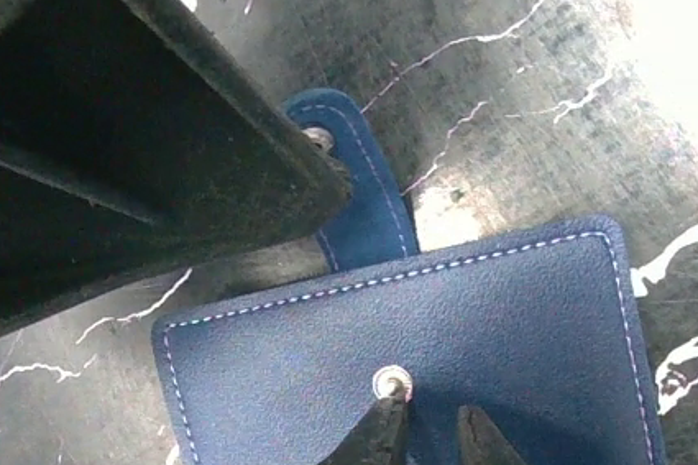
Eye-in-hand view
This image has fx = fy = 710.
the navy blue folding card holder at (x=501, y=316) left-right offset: Right 0.016m.
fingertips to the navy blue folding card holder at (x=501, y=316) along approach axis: 0.020m.
